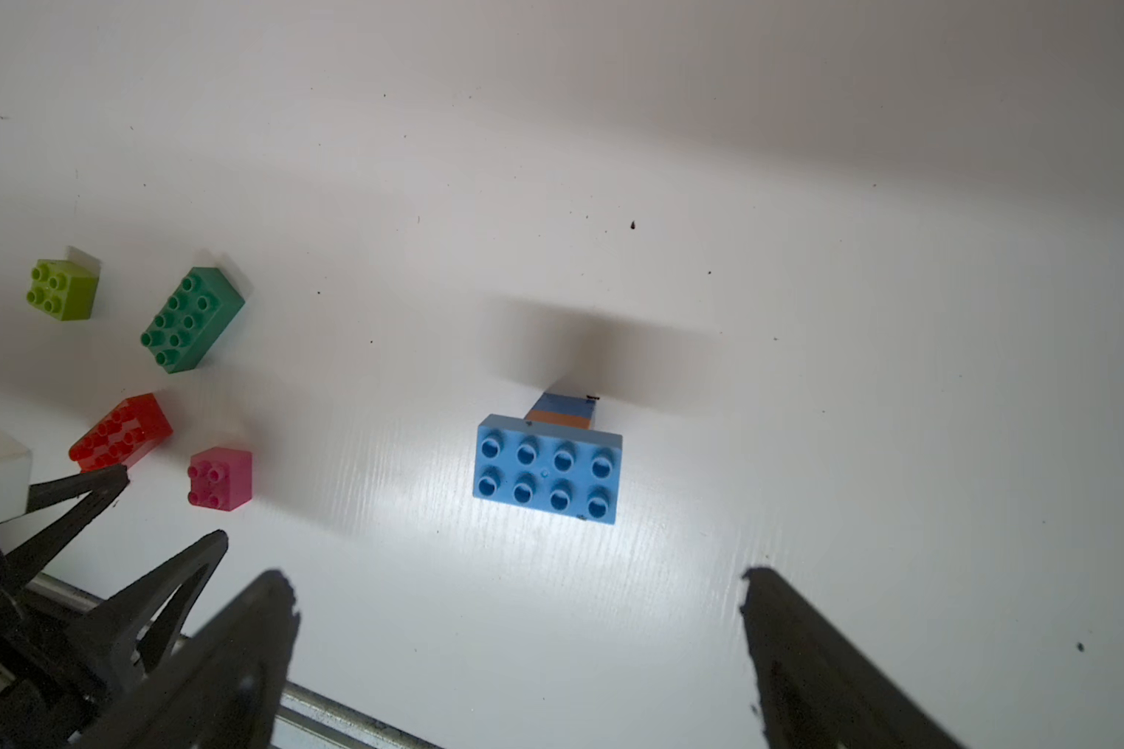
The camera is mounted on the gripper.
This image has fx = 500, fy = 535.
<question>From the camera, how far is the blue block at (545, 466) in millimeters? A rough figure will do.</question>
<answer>Somewhere near 215 mm.</answer>
